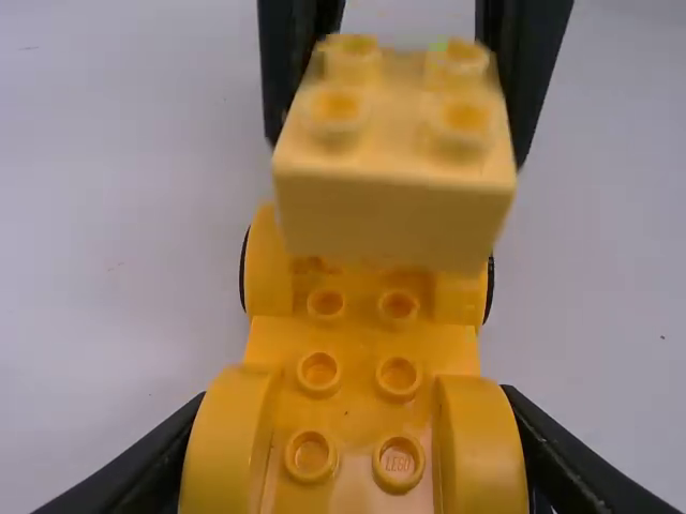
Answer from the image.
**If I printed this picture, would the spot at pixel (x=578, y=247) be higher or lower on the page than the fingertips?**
higher

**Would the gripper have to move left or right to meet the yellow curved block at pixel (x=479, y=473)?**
right

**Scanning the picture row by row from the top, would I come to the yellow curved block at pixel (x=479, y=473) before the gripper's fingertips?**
no

